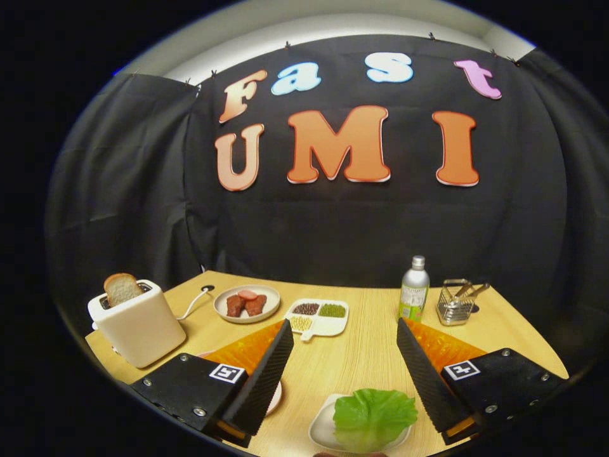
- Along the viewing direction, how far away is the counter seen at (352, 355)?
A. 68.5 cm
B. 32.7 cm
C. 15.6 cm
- B.
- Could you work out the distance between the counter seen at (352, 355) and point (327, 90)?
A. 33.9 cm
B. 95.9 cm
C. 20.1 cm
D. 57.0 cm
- B.
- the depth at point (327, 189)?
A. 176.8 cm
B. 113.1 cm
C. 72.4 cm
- C.
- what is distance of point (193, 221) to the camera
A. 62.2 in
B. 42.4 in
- B.
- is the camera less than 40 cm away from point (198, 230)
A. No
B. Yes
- A.
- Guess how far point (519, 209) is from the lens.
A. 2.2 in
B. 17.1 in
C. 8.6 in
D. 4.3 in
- B.
